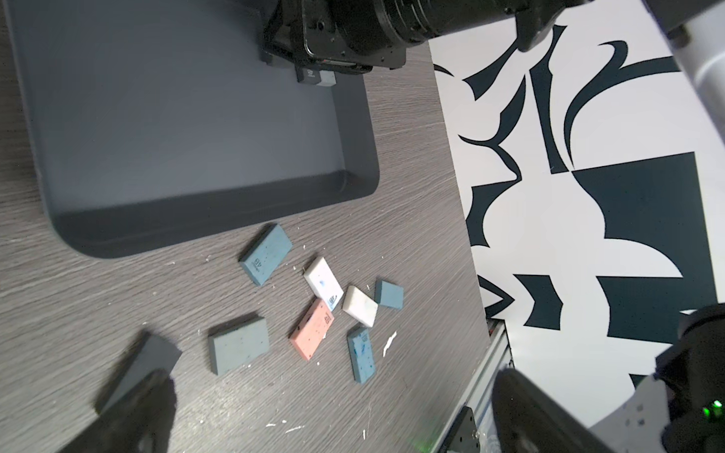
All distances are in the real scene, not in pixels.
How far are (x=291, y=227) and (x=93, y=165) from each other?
0.159 meters

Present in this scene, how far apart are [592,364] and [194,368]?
68.7 centimetres

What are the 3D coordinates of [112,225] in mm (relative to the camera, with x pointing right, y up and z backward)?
(-154, 1, -189)

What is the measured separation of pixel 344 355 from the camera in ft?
1.151

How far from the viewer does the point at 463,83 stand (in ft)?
2.056

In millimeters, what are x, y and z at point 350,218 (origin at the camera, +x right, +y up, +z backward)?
(-15, 10, -375)

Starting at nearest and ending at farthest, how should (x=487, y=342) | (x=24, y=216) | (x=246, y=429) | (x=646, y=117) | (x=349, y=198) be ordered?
(x=24, y=216), (x=246, y=429), (x=349, y=198), (x=646, y=117), (x=487, y=342)

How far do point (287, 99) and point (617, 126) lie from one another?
50.3cm

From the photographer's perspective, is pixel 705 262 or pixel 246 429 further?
pixel 705 262

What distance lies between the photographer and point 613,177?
0.554 m

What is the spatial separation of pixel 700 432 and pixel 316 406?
0.251 m

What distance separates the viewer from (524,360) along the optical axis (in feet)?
2.372

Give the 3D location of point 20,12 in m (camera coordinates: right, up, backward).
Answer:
(-0.190, 0.111, -0.158)

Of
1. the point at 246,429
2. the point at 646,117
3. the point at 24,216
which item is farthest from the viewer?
the point at 646,117

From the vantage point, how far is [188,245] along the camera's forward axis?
0.228 metres

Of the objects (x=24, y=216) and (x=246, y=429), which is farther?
(x=246, y=429)

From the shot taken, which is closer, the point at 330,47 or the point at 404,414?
the point at 330,47

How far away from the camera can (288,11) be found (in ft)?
0.614

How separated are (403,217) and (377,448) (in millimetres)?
256

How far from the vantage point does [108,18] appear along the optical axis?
19.0 cm

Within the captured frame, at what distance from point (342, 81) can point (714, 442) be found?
0.352m

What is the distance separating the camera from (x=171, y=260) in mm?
218

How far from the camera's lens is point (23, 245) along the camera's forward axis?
0.158 metres
